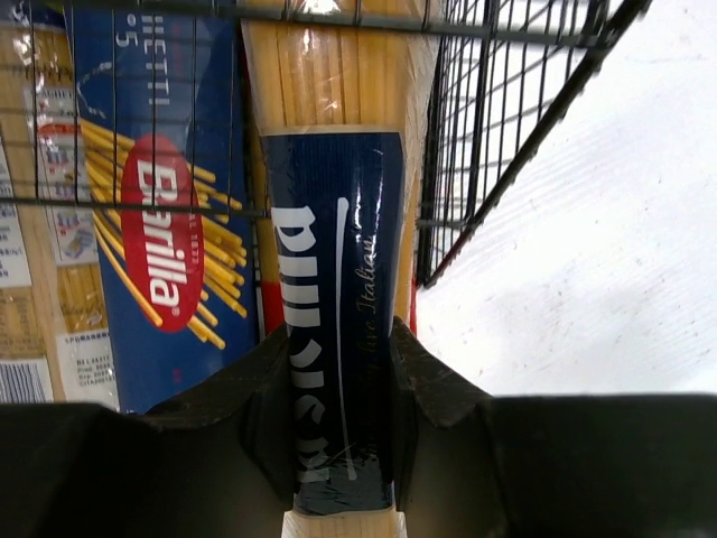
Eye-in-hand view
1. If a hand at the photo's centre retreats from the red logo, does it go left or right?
right
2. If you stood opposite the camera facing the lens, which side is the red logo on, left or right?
right
